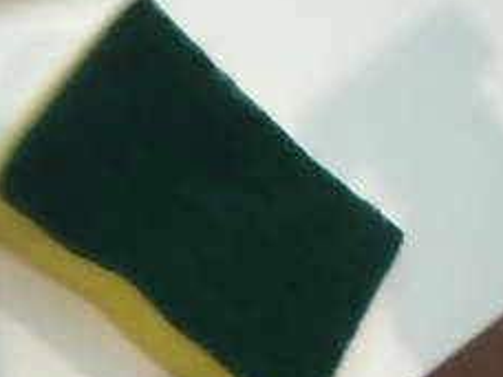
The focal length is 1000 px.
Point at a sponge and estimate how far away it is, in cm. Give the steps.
Pixel: (195, 203)
Edges: (40, 94), (336, 368)
Size in the image = √((336 - 40)² + (368 - 94)²) = 403 px
True size ≈ 10.2 cm
Depth = focal length · true size / size in the image = 1000 · 10.2 / 403 = 25.3 cm
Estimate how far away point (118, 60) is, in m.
0.249
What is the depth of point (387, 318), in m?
0.325
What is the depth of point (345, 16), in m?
0.335
